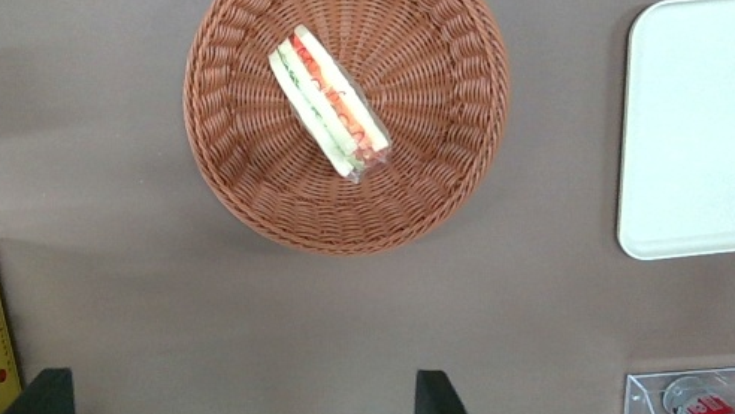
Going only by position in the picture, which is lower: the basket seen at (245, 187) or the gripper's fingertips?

In the picture, the gripper's fingertips appear lower than the basket seen at (245, 187).

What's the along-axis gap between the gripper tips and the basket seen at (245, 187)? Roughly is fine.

About 41 cm, forward only.

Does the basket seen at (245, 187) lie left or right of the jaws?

For the basket seen at (245, 187), it's left.

